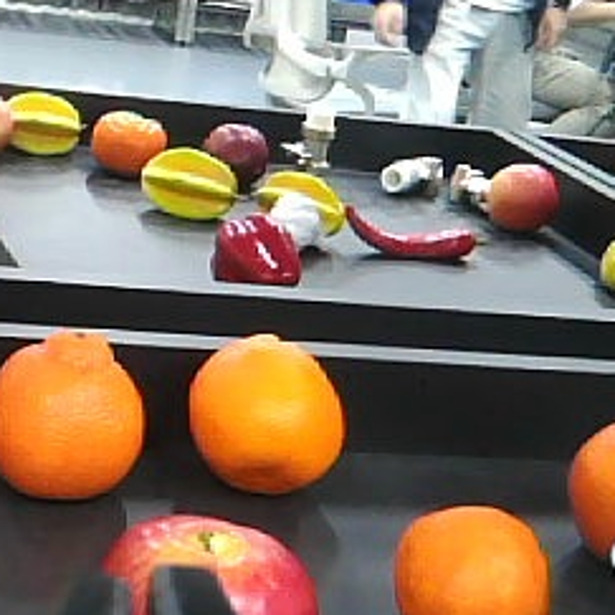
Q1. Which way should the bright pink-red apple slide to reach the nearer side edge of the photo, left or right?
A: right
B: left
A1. A

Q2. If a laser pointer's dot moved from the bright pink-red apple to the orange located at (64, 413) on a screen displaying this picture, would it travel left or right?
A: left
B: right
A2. A

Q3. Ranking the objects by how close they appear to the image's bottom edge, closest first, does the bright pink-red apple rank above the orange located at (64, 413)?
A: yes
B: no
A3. B

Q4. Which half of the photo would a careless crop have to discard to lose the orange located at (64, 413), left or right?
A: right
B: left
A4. B

